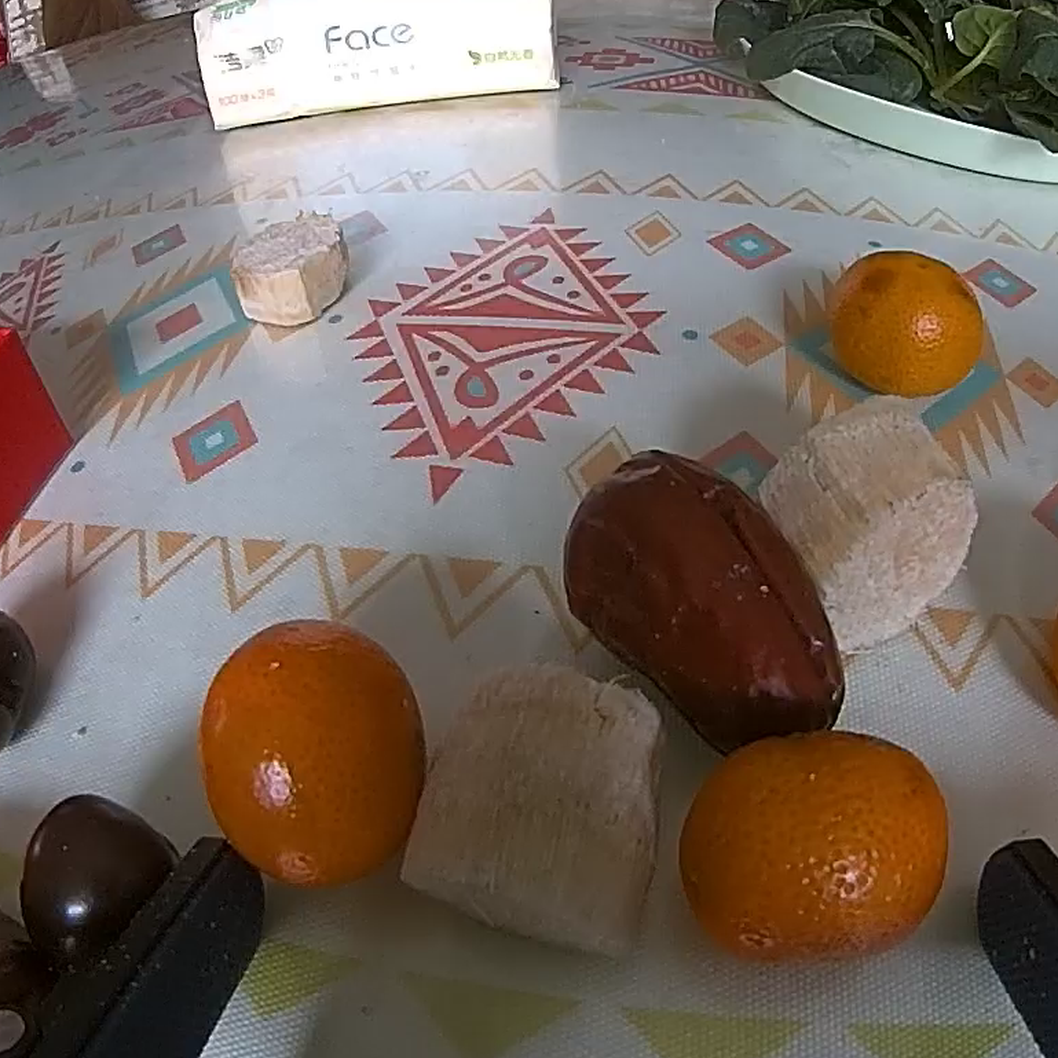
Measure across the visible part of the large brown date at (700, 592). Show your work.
Real size: about 4.5 cm
Edges: (590, 489), (835, 718)
Size in pixels = sqrt((835 - 590)^2 + (718 - 489)^2) = 335 px
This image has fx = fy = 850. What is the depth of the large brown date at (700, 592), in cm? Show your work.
Distance from the camera = focal length * real size / size in pixels = 850 * 4.5 / 335 = 11.4 cm
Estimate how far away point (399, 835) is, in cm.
9.5
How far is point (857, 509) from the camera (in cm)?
11.3
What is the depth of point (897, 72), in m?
0.24
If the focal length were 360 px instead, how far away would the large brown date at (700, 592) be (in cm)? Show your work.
Distance from the camera = focal length * real size / size in pixels = 360 * 4.5 / 335 = 4.8 cm
